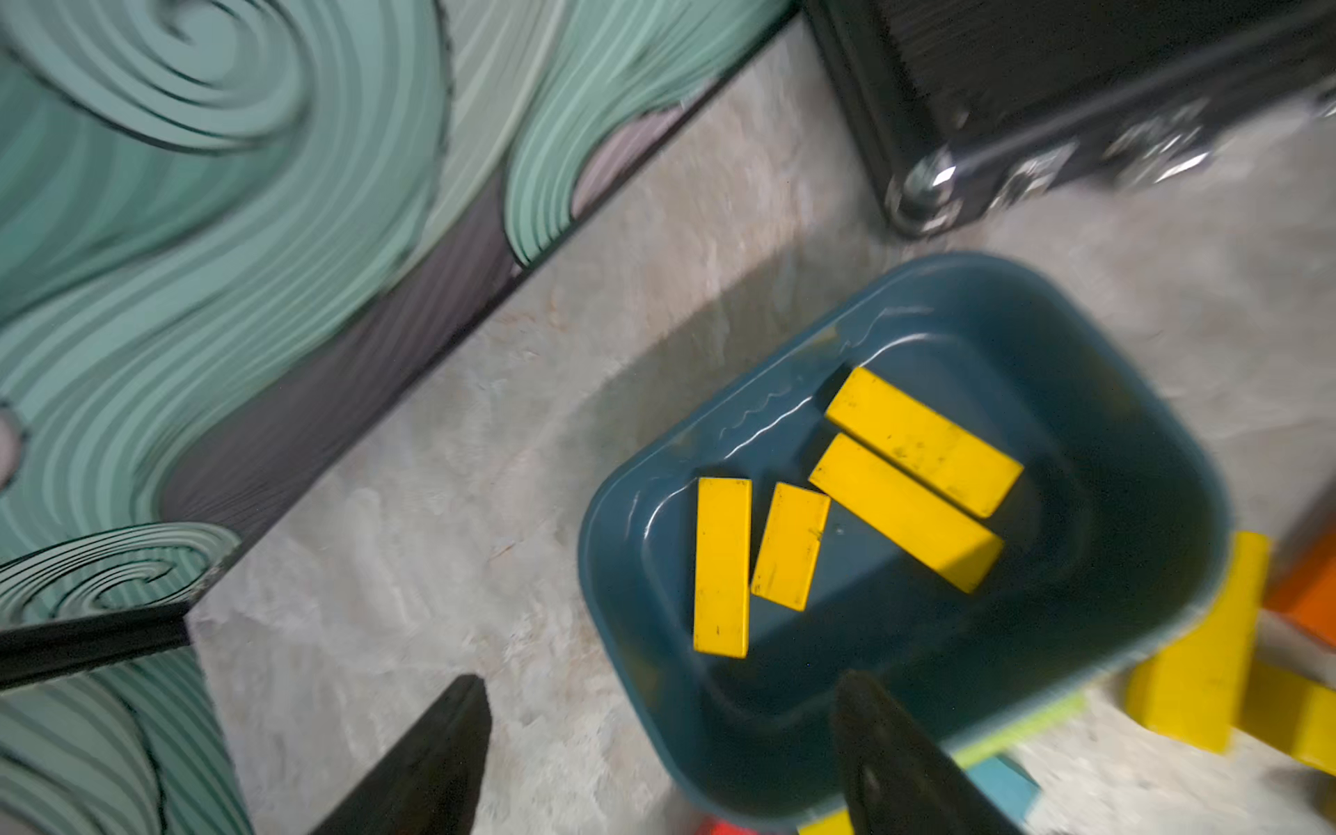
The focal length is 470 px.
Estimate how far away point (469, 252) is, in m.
0.322
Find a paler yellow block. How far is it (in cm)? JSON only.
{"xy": [874, 410], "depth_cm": 24.2}
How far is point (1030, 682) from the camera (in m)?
0.180
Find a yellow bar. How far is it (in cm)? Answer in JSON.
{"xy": [795, 523], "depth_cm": 24.8}
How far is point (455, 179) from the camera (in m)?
0.282
